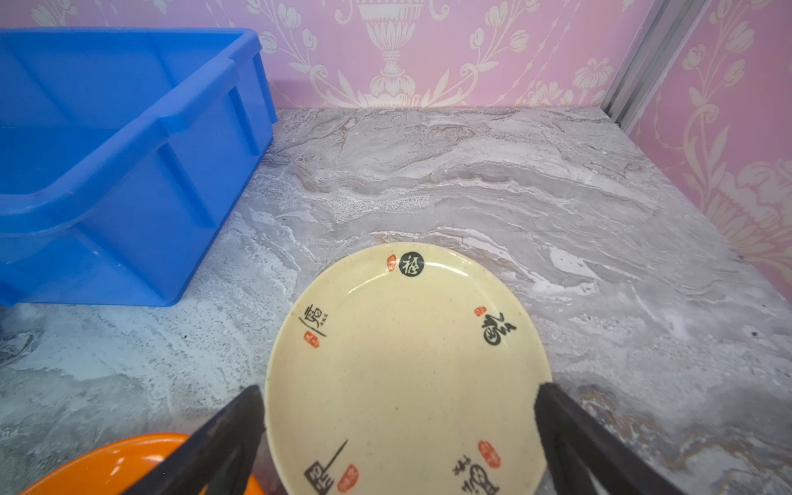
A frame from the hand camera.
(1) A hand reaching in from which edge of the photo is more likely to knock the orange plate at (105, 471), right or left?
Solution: Left.
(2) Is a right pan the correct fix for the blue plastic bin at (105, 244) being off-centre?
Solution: No.
